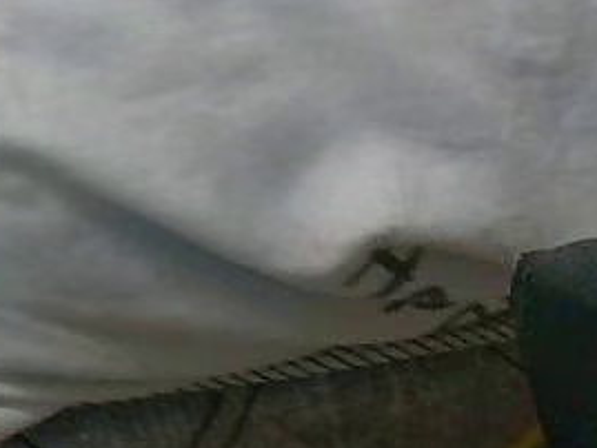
The surface at (238, 105) is how far from the camera? Roughly is fine. Answer: Approximately 0.18 m.
Tell me how far into the scene the surface at (269, 72) sits, measured from the camera. Roughly is fine. Answer: Approximately 0.18 m.
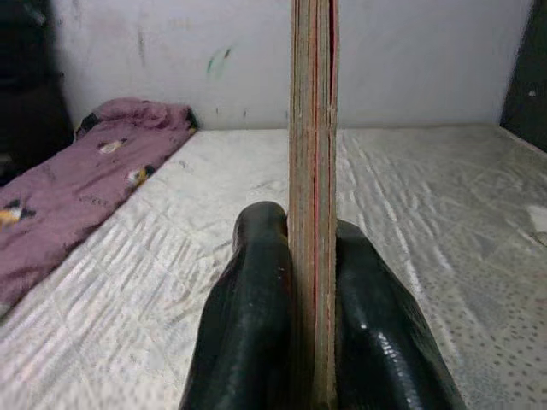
The surface at (143, 159) is how far from the camera? Roughly is fine. Answer: Approximately 1.16 m.
Tell me how far into the scene the surface at (326, 167) sits, measured from the camera. Roughly is fine. Answer: Approximately 0.07 m.
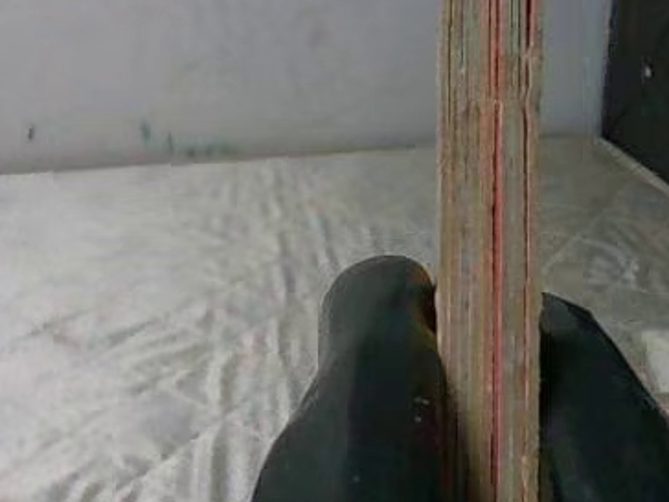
The surface at (535, 398) is how far from the camera? Roughly is fine. Answer: Approximately 0.07 m.
Tell me how far into the scene the surface at (170, 440) sits, measured from the camera. Roughly is fine. Answer: Approximately 0.70 m.
